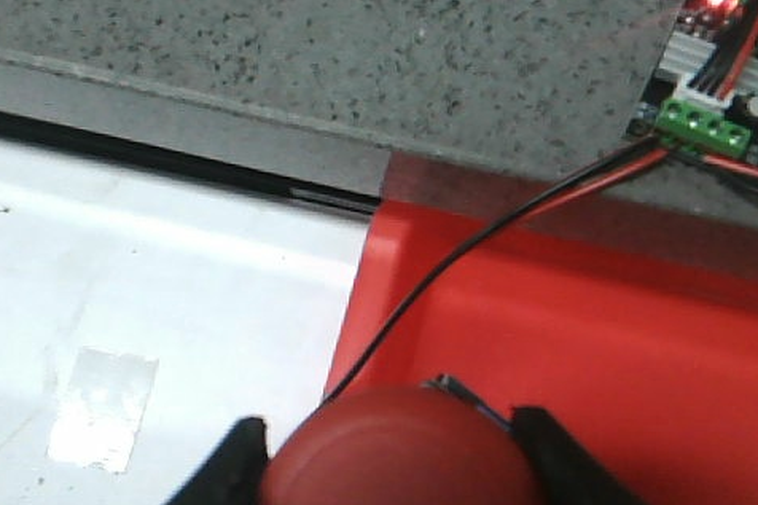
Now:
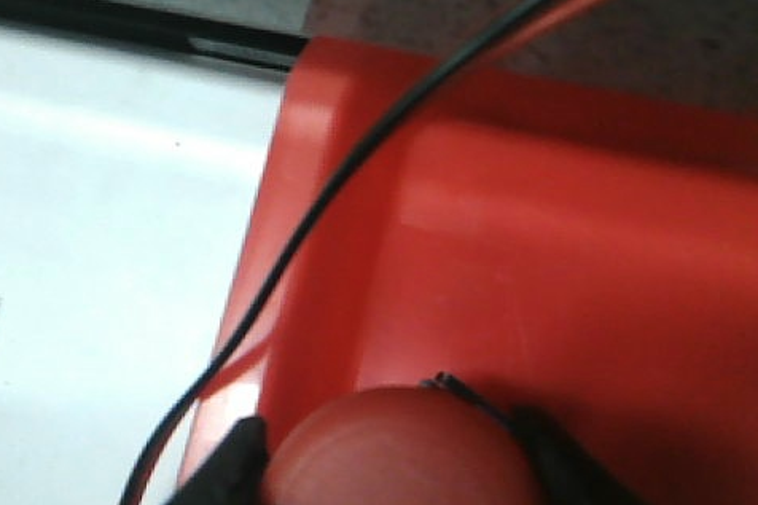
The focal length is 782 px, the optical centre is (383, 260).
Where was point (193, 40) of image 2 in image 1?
[293, 190]
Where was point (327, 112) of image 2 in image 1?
[394, 243]
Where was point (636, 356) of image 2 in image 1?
[587, 405]
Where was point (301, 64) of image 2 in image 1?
[380, 214]
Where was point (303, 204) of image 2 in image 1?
[378, 300]
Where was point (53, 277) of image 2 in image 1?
[194, 347]
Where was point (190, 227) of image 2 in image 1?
[289, 314]
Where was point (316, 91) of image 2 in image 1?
[387, 230]
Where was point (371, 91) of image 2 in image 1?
[422, 231]
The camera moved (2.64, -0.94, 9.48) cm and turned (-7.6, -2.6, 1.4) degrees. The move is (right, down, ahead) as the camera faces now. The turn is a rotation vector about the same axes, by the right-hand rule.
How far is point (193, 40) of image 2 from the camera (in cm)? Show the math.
In image 1: (293, 190)
Lens distortion: small
Corrected for the turn = (293, 190) rotated by (7.6, 2.6, -1.4) degrees = (324, 86)
Disparity in x = 324 - 193 = 131 px
Pixels from centre = 324 - 383 = -59 px
Depth = (focal length · move right - pixels from centre · move ahead) / disparity = (782 · 2.64 - (-59) · 9.48) / 131 = (2064.48 - (-559.32)) / 131 = 2623.8 / 131 = 20.0 cm
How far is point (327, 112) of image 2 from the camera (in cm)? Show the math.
In image 1: (394, 243)
Lens distortion: small
Corrected for the turn = (394, 243) rotated by (7.6, 2.6, -1.4) degrees = (428, 137)
Disparity in x = 428 - 327 = 101 px
Pixels from centre = 428 - 383 = 45 px
Depth = (focal length · move right - pixels from centre · move ahead) / disparity = (782 · 2.64 - 45 · 9.48) / 101 = (2064.48 - 426.6) / 101 = 1637.88 / 101 = 16.2 cm
